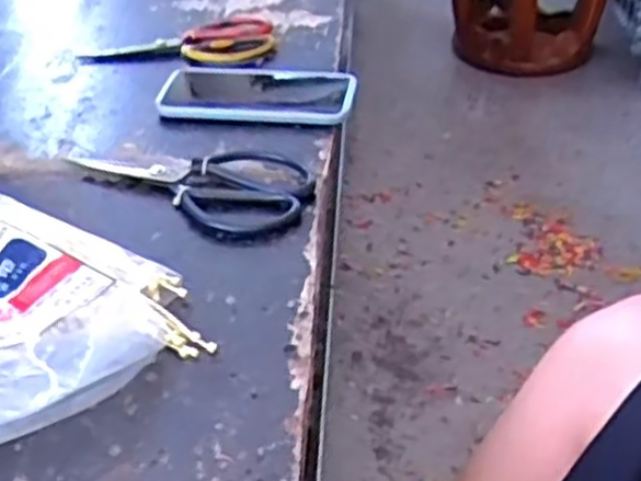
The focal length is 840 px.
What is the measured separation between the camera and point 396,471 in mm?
1105

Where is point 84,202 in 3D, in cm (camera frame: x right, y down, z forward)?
(-17.9, -2.9, 62.8)

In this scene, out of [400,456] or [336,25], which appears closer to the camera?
[336,25]

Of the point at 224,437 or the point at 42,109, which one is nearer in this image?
the point at 224,437

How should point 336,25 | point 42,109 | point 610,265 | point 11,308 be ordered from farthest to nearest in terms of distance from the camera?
point 610,265
point 336,25
point 42,109
point 11,308

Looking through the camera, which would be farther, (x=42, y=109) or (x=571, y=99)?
(x=571, y=99)

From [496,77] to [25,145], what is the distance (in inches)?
54.34

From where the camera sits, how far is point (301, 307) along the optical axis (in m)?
0.53

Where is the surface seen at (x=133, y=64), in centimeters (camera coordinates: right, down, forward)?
(-18.6, -17.5, 81.9)

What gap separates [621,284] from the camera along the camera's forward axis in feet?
4.54

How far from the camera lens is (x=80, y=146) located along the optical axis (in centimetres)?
68.5

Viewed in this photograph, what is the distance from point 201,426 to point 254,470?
0.139 feet

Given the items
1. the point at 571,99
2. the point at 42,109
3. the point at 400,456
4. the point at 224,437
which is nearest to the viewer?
the point at 224,437

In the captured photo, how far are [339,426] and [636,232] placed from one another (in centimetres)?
65.1

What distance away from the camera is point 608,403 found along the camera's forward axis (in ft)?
1.71

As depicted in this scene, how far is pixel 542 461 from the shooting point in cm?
54.4

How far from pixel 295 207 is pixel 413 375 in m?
0.68

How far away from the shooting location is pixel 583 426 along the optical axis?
528 mm

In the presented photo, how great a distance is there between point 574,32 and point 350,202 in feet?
2.23

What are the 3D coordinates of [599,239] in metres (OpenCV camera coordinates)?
(0.457, -0.003, 1.446)

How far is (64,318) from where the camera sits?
0.50 meters

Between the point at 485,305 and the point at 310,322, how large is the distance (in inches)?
33.83

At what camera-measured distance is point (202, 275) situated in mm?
561
